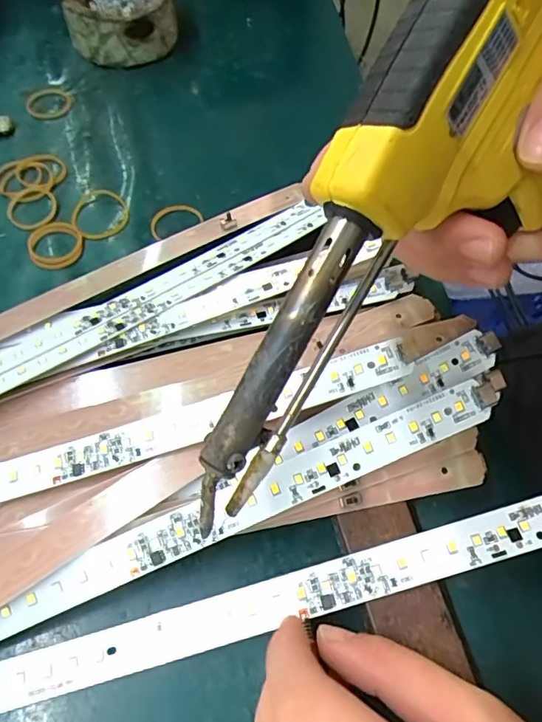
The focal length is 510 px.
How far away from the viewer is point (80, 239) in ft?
0.982

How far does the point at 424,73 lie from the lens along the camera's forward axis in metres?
0.134

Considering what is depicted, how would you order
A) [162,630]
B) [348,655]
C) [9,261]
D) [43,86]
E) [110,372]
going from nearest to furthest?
[348,655] → [162,630] → [110,372] → [9,261] → [43,86]

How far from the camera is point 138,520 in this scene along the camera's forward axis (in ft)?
0.647

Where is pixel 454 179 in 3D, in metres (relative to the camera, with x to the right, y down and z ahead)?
(0.055, -0.054, 0.152)

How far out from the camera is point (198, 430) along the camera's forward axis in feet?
0.681

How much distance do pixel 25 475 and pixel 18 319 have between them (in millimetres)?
89

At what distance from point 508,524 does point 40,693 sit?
186mm

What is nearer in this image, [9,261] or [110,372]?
[110,372]

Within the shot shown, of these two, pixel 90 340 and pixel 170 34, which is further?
pixel 170 34

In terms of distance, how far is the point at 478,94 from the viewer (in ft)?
0.472

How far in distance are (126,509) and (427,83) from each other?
176mm

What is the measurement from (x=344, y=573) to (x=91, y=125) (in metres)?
0.334

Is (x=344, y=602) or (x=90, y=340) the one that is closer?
(x=344, y=602)

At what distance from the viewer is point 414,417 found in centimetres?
20.2

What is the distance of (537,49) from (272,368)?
0.124 metres

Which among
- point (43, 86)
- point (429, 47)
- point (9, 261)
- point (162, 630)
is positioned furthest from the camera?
point (43, 86)

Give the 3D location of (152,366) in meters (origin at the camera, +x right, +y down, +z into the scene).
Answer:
(-0.056, 0.003, 0.242)

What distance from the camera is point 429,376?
0.701 feet

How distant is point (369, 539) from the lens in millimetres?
203

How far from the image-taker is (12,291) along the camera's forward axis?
0.942 ft

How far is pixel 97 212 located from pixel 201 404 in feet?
0.558

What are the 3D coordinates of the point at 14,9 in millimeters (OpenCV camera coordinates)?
(-228, -313, 452)
